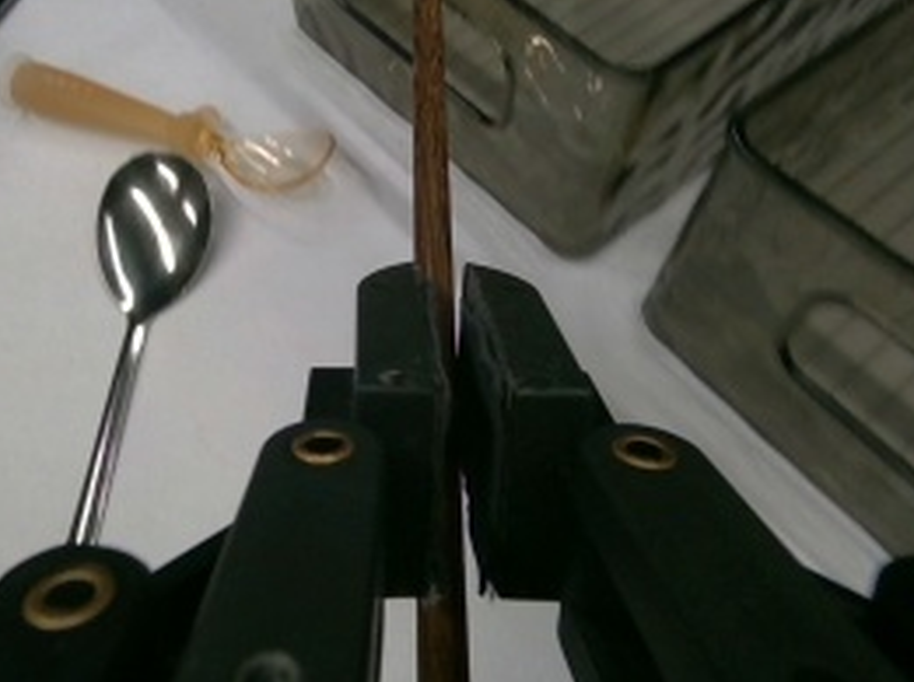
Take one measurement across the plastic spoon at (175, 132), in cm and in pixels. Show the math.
True span: about 11.6 cm
Edges: (6, 91), (319, 167)
Span in pixels = sqrt((319 - 6)^2 + (167 - 91)^2) = 322 px
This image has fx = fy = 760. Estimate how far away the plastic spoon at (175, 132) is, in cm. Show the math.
Depth = focal length * true span / span in pixels = 760 * 11.6 / 322 = 27.4 cm
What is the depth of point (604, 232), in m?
0.221
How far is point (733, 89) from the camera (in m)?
0.204
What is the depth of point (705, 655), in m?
0.048
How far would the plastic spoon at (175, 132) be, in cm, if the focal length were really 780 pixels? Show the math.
Depth = focal length * true span / span in pixels = 780 * 11.6 / 322 = 28.1 cm
